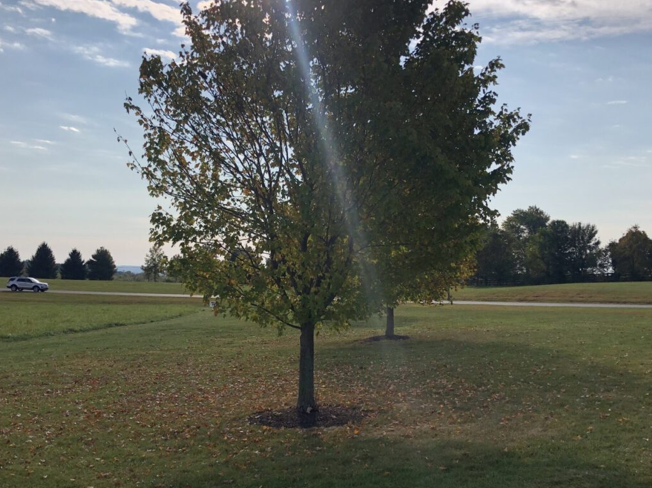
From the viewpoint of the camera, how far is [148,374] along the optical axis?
1921cm

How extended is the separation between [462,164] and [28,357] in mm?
18540

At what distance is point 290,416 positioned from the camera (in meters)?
13.0

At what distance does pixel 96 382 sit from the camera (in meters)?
17.6

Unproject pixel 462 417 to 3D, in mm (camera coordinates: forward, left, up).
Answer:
(12380, -2768, -3538)

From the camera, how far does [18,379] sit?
58.4 feet

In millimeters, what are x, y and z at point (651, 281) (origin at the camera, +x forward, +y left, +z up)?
(78818, -41698, -4839)

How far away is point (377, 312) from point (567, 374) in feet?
22.2

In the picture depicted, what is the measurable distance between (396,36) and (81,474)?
921 cm

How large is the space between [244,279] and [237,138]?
2751mm

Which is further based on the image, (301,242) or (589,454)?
(301,242)

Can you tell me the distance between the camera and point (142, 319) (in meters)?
40.8

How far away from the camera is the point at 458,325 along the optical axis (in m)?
31.1

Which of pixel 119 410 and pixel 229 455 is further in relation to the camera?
pixel 119 410

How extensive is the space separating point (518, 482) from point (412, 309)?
117ft

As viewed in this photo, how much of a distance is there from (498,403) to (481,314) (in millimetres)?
25094

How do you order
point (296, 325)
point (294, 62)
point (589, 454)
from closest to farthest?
point (589, 454)
point (294, 62)
point (296, 325)

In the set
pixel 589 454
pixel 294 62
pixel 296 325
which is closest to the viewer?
pixel 589 454

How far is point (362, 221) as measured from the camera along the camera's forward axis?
11069 mm

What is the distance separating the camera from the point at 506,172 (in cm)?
1184

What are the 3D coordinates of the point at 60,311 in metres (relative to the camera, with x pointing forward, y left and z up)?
(42.86, 18.94, -4.82)

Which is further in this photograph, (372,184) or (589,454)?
(372,184)

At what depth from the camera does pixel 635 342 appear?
21.0m
